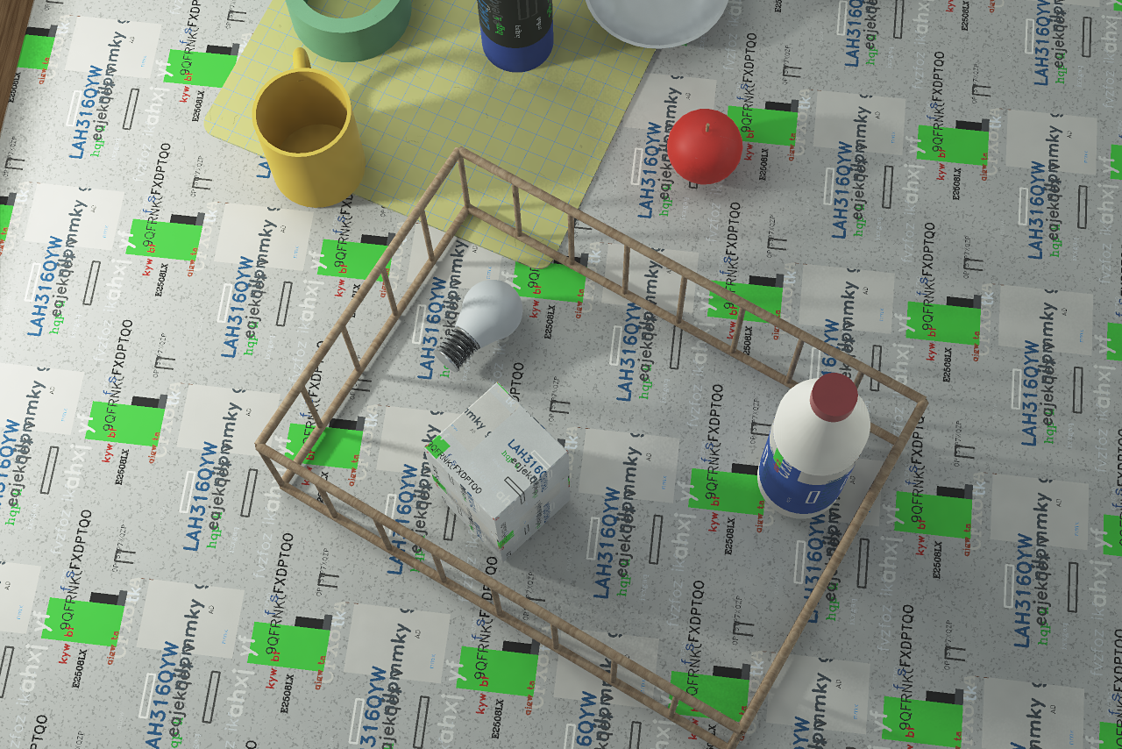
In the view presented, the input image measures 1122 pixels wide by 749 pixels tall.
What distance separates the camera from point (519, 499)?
3.934ft

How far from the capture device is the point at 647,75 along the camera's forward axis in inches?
56.94

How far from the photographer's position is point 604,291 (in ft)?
4.539

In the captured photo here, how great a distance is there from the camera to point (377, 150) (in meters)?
1.425

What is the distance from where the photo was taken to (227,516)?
4.355 feet

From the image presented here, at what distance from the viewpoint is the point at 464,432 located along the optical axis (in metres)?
1.210

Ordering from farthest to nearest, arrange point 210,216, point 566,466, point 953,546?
point 210,216 → point 953,546 → point 566,466

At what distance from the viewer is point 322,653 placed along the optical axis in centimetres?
129.2

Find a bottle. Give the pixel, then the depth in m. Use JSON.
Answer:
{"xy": [813, 445], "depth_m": 1.174}

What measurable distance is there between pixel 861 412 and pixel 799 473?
0.212ft

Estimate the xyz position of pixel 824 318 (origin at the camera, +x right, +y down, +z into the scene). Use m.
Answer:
(0.208, -0.044, 1.373)

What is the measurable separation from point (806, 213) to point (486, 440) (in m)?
0.363

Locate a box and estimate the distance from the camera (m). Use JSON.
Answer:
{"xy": [500, 471], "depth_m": 1.200}

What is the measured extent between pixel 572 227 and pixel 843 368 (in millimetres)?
241

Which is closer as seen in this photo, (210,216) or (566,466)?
(566,466)

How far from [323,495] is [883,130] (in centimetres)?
54.8

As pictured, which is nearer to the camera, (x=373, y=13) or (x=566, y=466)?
(x=566, y=466)

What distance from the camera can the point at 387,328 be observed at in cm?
136.5

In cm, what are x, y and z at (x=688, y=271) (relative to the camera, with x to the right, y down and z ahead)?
(9.3, -7.5, 126.7)
